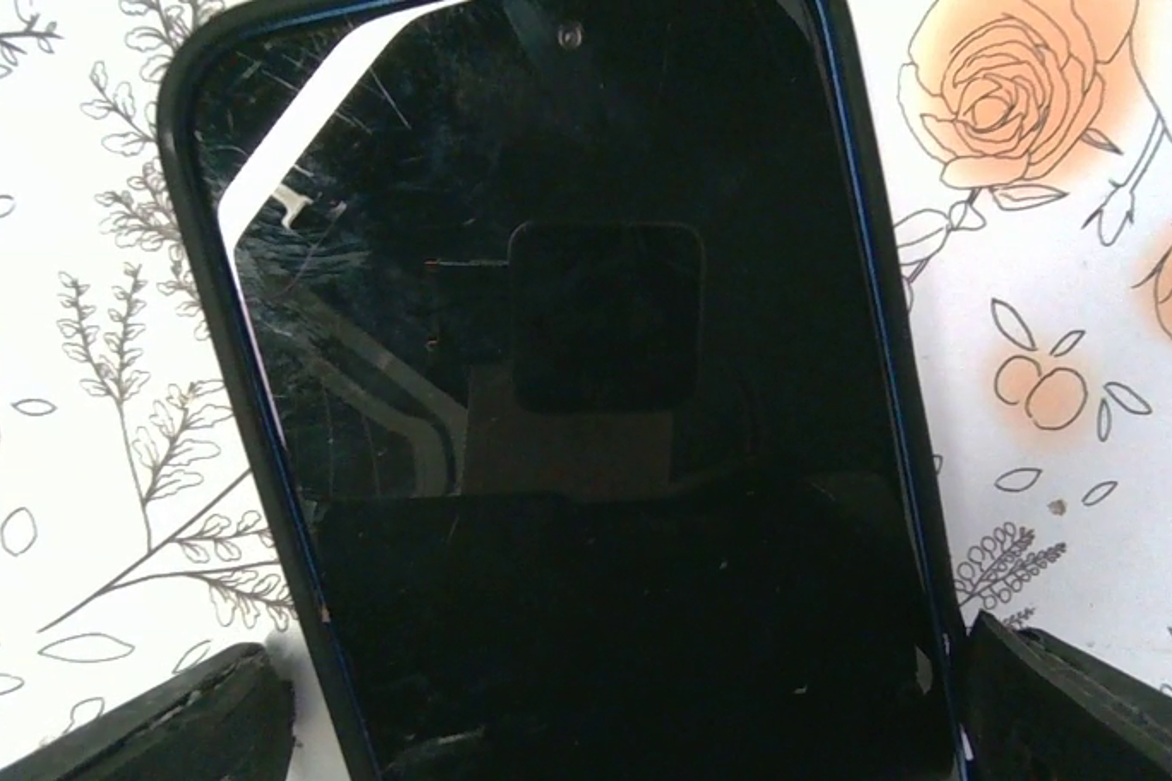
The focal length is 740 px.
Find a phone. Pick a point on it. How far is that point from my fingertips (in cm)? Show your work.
Where the fingertips would meet: at (640, 679), depth: about 9.5 cm
Phone: at (583, 429), depth: about 9.2 cm
Ahead = object depth - fingertip depth = 9.2 - 9.5 = -0.3 cm
Right of the fingertips: about -0.7 cm
Down from the fingertips: about -3.3 cm
Distance = sqrt(ahead^2 + right^2 + down^2) = sqrt((-0.3)^2 + (-0.7)^2 + (-3.3)^2) = 3.4 cm
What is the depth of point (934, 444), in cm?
9.9
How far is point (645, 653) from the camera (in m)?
0.10
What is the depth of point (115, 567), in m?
0.09
